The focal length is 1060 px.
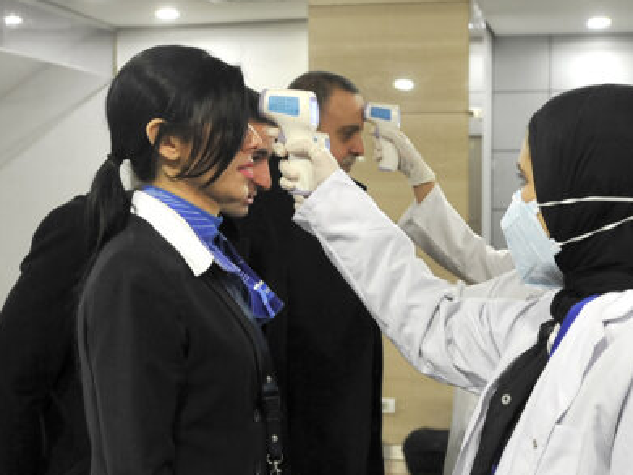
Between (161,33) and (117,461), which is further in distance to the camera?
(161,33)

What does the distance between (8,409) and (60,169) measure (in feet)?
31.3

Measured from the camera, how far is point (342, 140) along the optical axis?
233 centimetres

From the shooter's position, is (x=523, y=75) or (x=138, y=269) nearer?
(x=138, y=269)

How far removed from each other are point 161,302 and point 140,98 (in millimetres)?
322

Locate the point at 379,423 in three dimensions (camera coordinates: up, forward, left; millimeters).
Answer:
(-369, 2086, -125)

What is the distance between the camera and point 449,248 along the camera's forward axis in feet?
7.83

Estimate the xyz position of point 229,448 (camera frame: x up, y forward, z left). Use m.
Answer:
(-0.29, 1.45, 0.12)

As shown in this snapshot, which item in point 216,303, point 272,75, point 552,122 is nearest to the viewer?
point 552,122

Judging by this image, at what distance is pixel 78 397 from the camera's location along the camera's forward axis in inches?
69.8

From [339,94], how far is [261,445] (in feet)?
3.30

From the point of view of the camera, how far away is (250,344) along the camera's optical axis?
4.95 feet

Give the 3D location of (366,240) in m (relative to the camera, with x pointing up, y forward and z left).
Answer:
(0.00, 1.58, -0.07)

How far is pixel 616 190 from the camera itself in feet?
3.91

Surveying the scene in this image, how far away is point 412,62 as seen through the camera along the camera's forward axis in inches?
238

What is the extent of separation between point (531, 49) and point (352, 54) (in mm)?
5156

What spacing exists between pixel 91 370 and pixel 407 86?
15.8 feet

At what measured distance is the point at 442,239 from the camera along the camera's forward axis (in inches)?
93.7

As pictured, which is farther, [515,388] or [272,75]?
[272,75]

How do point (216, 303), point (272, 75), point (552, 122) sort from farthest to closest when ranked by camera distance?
point (272, 75) > point (216, 303) > point (552, 122)

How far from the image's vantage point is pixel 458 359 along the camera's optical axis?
157 cm

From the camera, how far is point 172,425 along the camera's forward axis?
4.64 feet

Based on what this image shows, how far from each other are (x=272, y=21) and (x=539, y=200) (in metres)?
8.92
